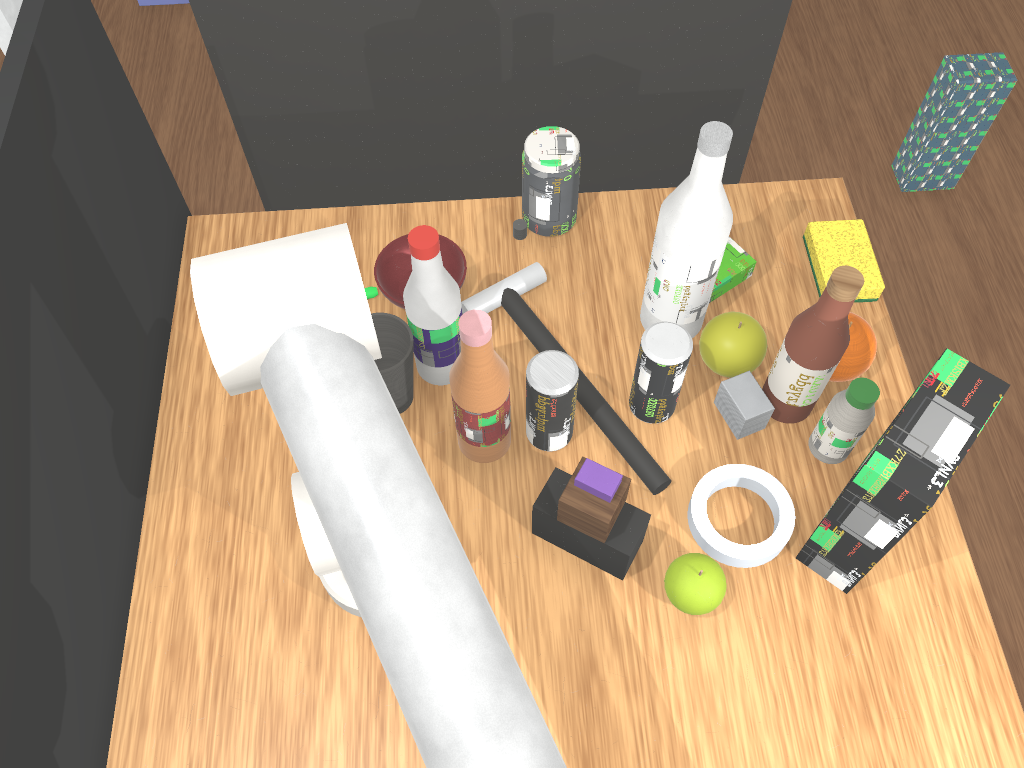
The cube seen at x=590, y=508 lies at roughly 85 centimeters from the camera.
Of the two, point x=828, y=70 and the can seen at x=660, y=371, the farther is point x=828, y=70.
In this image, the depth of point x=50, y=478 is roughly 78 centimeters.
